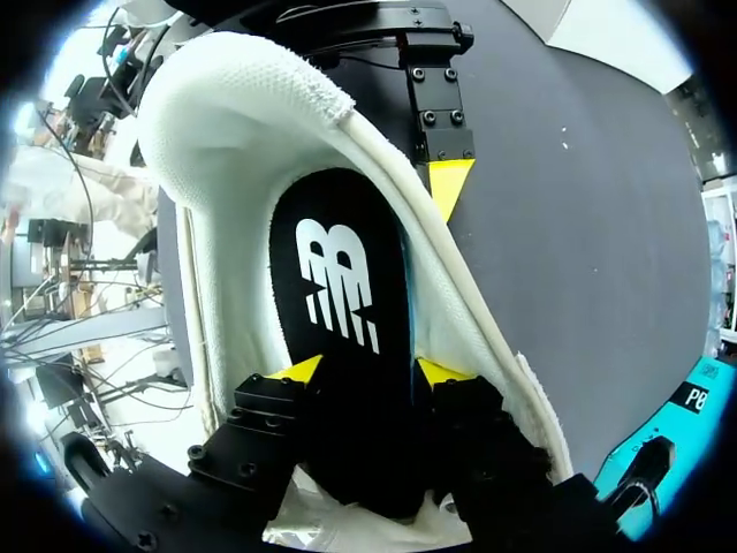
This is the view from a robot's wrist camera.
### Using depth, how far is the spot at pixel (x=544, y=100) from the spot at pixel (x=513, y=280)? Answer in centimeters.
Roughly 13.7 cm in a straight line.

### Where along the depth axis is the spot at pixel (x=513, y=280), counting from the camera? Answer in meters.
Maybe 0.120 m.

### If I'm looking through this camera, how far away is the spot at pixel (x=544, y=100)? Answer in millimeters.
109 mm or so.

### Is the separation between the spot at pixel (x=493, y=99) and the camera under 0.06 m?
No

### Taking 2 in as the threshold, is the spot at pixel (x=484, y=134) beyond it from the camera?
Yes

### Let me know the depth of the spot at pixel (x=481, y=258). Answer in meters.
I'd say 0.122 m.

